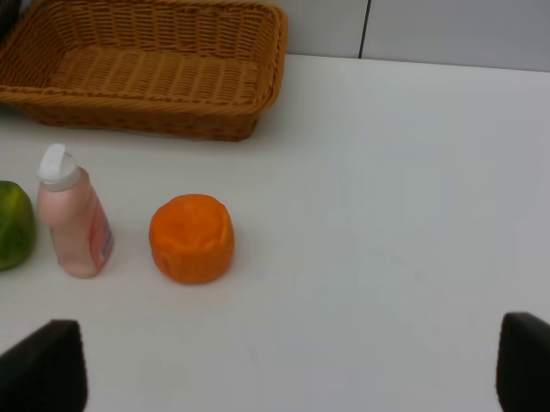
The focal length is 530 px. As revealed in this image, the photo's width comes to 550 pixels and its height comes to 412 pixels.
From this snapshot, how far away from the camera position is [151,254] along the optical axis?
414mm

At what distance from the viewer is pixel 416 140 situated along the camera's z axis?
1.800ft

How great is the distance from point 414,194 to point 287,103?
0.595ft

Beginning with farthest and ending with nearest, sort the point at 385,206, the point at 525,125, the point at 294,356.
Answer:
1. the point at 525,125
2. the point at 385,206
3. the point at 294,356

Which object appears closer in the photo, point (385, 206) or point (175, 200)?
point (175, 200)

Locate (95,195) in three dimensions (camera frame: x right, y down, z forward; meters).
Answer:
(-0.136, -0.008, 0.401)

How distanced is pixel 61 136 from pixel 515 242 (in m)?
0.448

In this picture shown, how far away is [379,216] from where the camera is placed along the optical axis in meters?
0.478

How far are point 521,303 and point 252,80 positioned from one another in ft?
1.194

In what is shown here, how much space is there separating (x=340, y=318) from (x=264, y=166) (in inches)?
7.11

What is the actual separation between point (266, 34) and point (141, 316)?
0.354 meters

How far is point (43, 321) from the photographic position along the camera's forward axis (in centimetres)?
40.5

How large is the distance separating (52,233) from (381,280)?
25.8 cm

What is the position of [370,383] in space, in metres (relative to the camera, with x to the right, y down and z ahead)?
(0.067, 0.125, 0.373)

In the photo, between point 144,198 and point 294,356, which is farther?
point 144,198

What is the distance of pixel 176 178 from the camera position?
50.9cm

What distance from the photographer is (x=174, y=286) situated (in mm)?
426

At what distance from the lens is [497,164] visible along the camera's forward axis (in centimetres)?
52.5

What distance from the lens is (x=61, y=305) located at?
0.414 meters

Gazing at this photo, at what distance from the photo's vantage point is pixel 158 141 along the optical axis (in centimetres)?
54.5

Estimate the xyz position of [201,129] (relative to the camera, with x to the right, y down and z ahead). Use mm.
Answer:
(-73, -77, 526)

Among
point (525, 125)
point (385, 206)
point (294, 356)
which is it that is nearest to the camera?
point (294, 356)

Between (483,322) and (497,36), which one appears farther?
(497,36)
